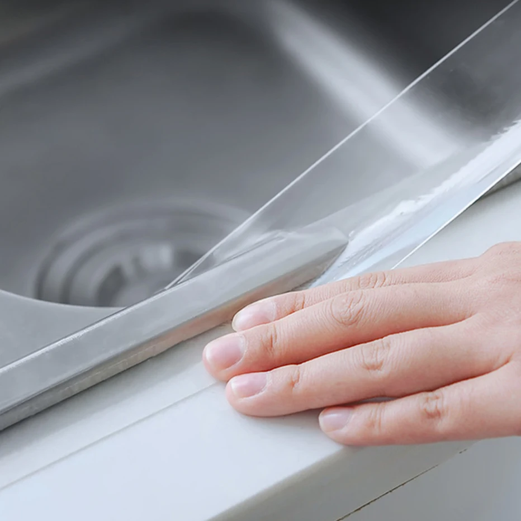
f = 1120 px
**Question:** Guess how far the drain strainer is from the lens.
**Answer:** roughly 48.7 centimeters

